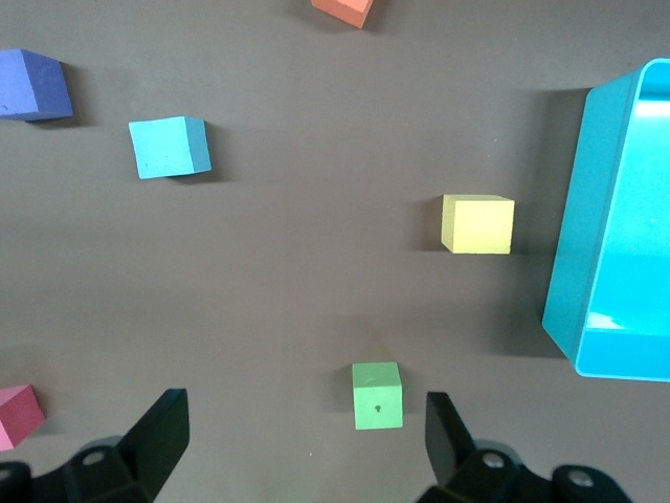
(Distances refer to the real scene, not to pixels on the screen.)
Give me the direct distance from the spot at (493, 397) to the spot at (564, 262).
21.5 cm.
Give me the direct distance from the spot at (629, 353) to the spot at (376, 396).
30.9 cm.
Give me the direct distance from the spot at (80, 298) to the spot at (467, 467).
57.5 cm.
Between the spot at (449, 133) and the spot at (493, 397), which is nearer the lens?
The spot at (449, 133).
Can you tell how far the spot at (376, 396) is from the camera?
49.9 cm.
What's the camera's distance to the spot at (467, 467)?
10.3 cm.
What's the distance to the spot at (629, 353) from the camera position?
48.2 cm.
